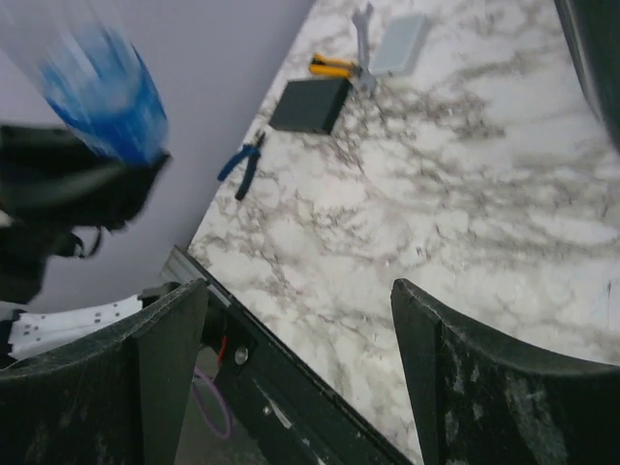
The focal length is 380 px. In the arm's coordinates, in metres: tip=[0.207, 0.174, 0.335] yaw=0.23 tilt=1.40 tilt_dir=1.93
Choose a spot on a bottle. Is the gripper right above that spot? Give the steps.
Bottle: at (70, 46)
Where the gripper would land: (510, 372)
Offset right in the picture ≈ -0.094 m
Offset up in the picture ≈ 0.137 m
Picture right, in the arm's axes = (cos(yaw), sin(yaw)) = (cos(0.23), sin(0.23)) = (0.974, 0.228)
Picture up, in the arm's axes = (-sin(yaw), cos(yaw)) = (-0.228, 0.974)
Move = offset right × picture right + offset up × picture up = -0.094 × (0.974, 0.228) + 0.137 × (-0.228, 0.974) = (-0.123, 0.112) m
New position = tip + move = (0.207, 0.174) + (-0.123, 0.112) = (0.084, 0.286) m
Distance to move = √((-0.123)² + 0.112²) = 0.166 m
Lined up (within 0.02 m)? 0.166 ≥ 0.02, so no
